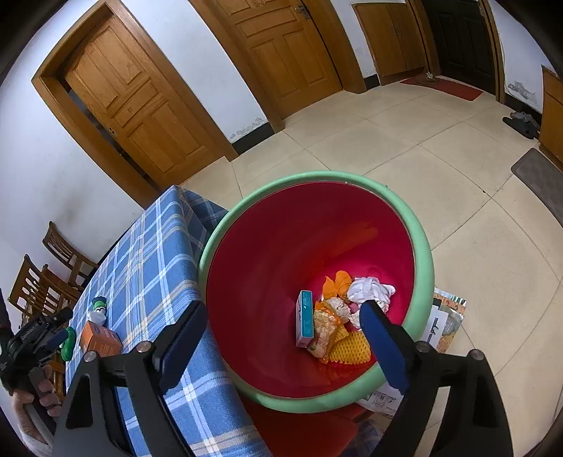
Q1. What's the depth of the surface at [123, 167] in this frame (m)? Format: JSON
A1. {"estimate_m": 1.45}

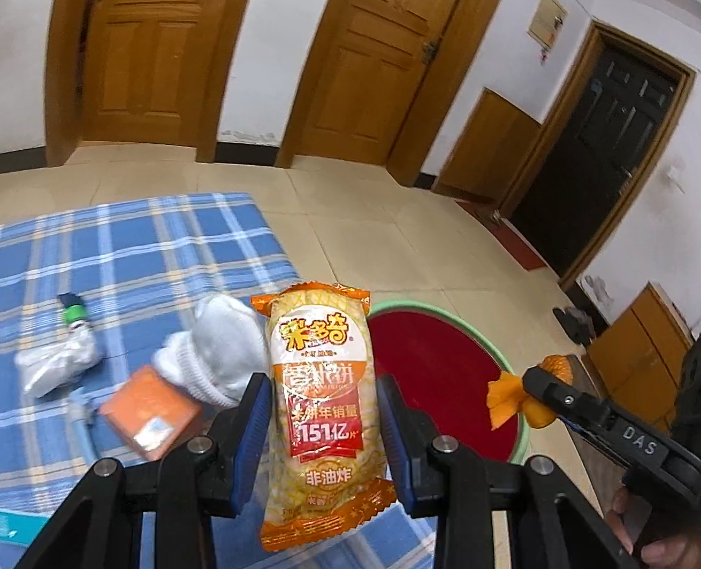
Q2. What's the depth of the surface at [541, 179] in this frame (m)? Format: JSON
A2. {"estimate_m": 2.32}

